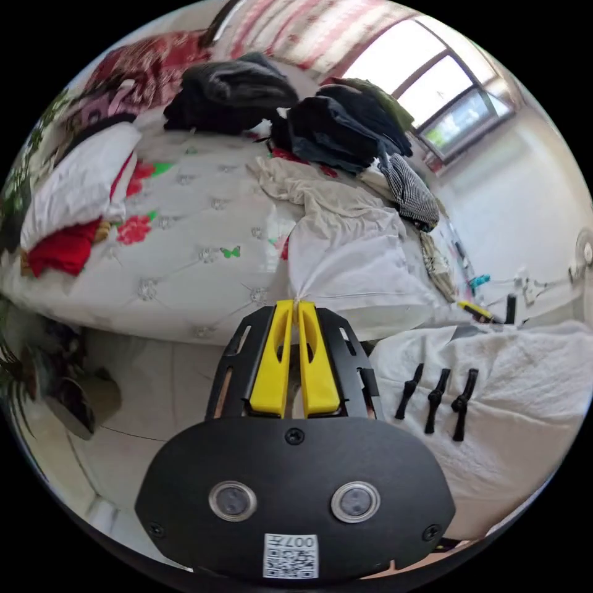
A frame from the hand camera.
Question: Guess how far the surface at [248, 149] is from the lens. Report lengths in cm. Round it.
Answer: Maybe 43 centimetres.

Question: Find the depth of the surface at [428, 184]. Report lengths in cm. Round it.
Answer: Close to 164 centimetres.

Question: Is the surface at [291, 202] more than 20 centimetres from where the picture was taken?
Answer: yes

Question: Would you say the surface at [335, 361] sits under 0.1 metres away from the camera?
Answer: yes

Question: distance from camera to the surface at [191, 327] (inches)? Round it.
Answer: Depth: 10 inches.

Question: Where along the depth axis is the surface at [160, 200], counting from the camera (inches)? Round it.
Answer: The surface at [160, 200] sits about 11 inches away.

